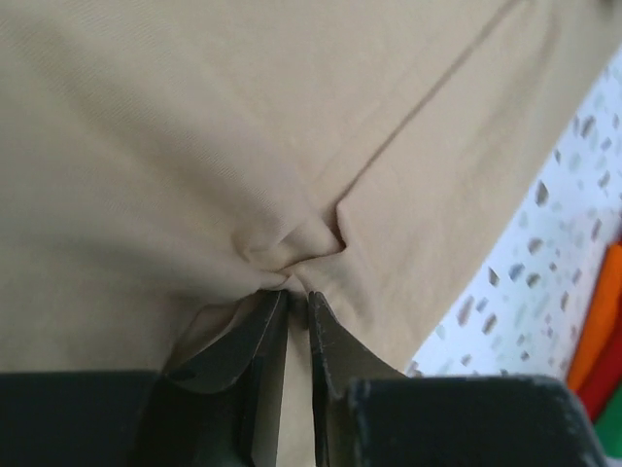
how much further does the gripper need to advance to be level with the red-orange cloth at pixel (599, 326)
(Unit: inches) 4.0 inches
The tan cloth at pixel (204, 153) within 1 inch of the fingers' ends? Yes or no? no
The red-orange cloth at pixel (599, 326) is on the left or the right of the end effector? right
